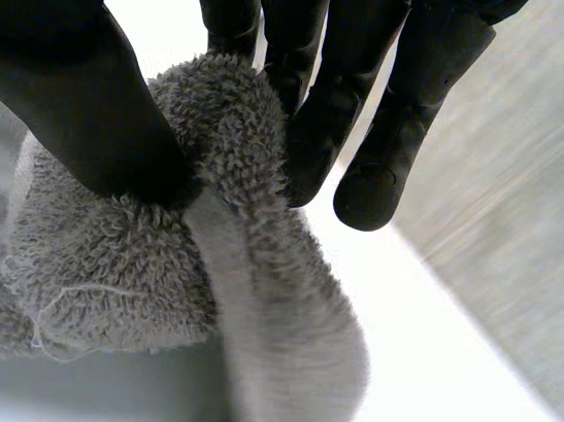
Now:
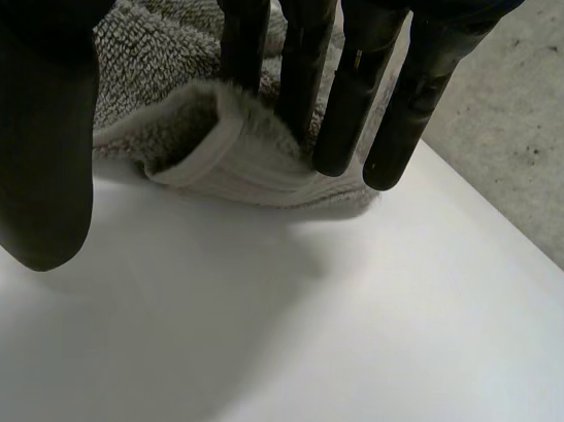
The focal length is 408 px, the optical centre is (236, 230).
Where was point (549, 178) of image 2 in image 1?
out of view
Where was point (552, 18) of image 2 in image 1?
out of view
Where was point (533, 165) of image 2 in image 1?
out of view
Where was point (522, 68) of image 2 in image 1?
out of view
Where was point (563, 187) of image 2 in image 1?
out of view
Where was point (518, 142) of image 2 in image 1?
out of view
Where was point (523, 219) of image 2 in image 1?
out of view
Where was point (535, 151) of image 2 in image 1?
out of view
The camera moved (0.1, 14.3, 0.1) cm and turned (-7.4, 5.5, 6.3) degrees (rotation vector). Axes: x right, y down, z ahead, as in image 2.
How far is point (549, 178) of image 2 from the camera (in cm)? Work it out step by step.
Match in image 1: out of view, so can't triangulate
Depth ≈ 48.6 cm
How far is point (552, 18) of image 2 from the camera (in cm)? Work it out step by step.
Match in image 1: out of view, so can't triangulate
Depth ≈ 46.5 cm
